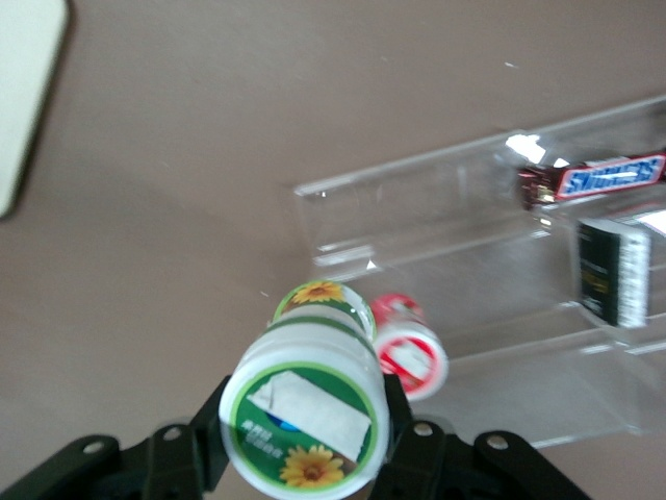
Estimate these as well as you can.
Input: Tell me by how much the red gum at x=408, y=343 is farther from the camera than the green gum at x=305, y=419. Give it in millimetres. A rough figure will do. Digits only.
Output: 155
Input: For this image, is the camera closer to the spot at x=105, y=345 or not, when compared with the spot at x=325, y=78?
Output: No.
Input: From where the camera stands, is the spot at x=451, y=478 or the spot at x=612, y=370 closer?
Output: spot at x=451, y=478
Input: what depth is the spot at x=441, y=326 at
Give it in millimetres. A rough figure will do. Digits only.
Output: 453
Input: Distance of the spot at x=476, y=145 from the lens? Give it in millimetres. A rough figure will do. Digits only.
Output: 411
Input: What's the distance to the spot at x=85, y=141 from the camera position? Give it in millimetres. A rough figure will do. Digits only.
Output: 423
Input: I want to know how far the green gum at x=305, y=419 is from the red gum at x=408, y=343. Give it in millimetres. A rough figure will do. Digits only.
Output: 166
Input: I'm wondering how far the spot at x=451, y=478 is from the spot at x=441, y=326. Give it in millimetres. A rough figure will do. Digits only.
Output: 372
